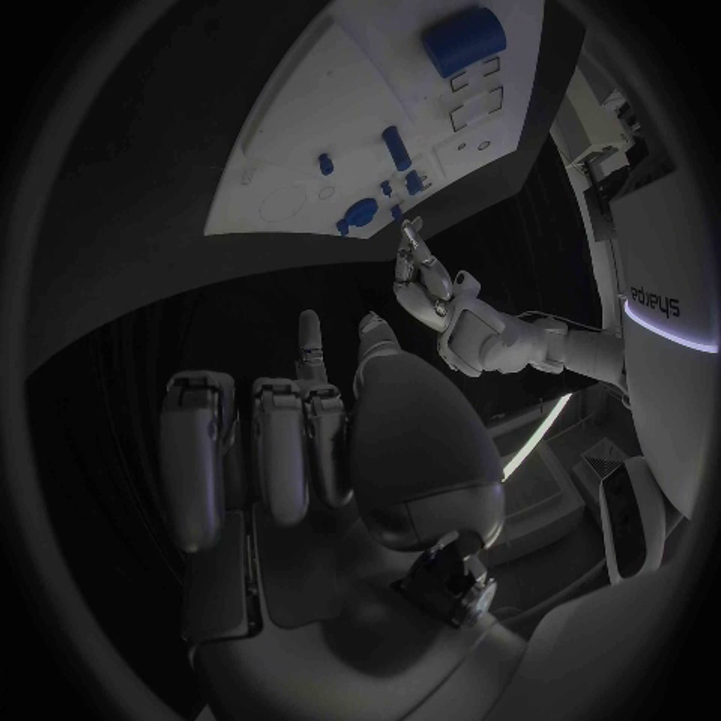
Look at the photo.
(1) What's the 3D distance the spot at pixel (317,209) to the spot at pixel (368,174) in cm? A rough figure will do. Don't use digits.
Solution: eight centimetres
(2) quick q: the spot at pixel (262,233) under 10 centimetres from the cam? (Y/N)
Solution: N
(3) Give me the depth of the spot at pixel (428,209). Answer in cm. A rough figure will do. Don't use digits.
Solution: forty-four centimetres
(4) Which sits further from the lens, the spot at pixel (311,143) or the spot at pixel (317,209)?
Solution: the spot at pixel (317,209)
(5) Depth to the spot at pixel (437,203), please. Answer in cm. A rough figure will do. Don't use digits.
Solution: forty-two centimetres
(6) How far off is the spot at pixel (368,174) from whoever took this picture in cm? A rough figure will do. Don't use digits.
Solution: twenty-three centimetres
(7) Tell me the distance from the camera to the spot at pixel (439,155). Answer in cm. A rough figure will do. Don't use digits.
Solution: twenty-two centimetres
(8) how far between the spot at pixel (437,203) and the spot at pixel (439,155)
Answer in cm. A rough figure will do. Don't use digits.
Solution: twenty-three centimetres
